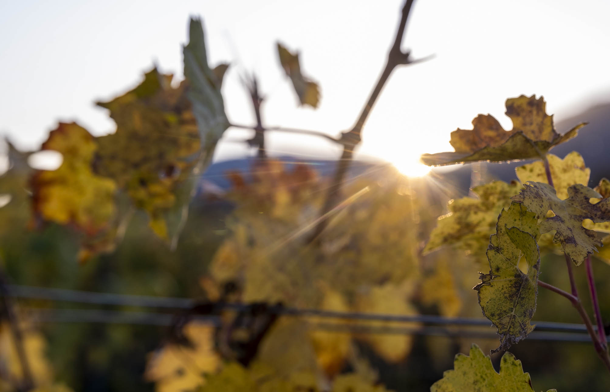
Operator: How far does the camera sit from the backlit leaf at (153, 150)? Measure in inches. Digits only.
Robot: 16.9
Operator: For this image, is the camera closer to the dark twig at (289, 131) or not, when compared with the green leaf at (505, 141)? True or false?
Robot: False.
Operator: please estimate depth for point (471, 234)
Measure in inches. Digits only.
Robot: 12.6
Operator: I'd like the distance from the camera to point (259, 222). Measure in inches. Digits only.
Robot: 21.5
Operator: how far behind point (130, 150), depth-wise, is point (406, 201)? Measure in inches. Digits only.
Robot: 5.3
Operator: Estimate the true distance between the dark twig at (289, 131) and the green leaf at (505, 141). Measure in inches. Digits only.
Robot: 6.6
